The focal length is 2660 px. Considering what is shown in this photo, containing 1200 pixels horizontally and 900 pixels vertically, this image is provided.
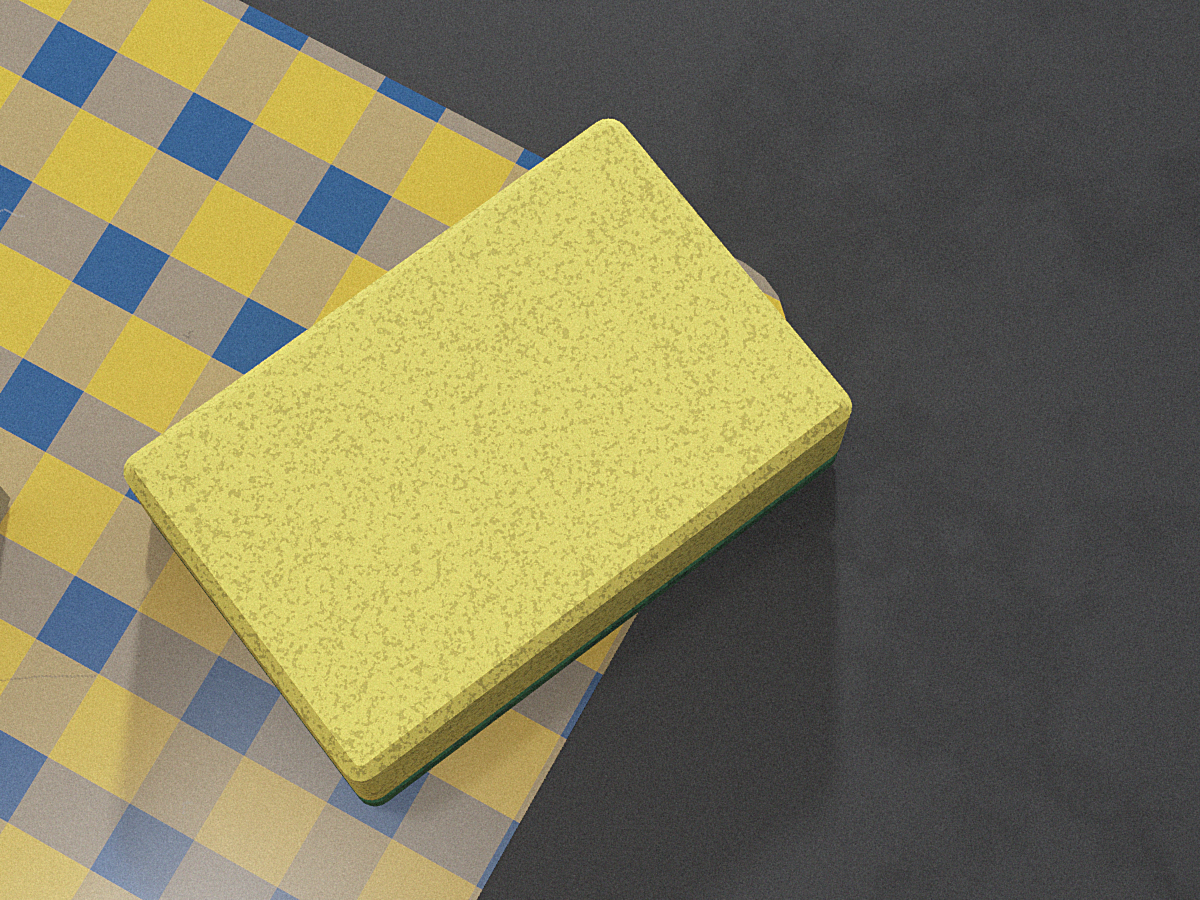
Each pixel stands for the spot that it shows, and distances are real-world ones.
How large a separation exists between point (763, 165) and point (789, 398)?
0.059 meters

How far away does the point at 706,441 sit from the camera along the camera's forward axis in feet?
1.349

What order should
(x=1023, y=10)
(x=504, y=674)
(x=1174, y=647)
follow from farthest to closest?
(x=1023, y=10) → (x=1174, y=647) → (x=504, y=674)

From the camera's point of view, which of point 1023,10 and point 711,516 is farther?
point 1023,10

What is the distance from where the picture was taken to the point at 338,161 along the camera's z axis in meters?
0.455

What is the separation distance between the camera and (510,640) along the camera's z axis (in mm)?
403

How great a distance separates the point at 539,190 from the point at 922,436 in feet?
0.253

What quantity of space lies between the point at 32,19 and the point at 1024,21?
0.173 metres

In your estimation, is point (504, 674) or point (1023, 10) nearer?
point (504, 674)

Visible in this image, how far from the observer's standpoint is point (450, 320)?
0.416 metres

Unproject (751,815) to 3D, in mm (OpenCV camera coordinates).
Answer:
(24, 59, 426)

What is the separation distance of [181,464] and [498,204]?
6.5 centimetres

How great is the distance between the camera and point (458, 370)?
0.414 m

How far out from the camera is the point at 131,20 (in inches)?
18.20

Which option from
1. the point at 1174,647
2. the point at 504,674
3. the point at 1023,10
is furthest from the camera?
the point at 1023,10

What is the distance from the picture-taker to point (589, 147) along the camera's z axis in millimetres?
424

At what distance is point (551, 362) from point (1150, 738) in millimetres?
115

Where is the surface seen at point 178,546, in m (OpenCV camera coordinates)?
(-0.065, 0.015, 0.408)

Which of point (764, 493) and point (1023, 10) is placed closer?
point (764, 493)

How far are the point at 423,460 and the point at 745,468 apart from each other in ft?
0.163

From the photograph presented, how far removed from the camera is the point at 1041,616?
43.5 cm

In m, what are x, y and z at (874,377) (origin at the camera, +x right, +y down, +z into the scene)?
(0.046, -0.012, 0.446)

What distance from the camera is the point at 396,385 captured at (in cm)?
41.3
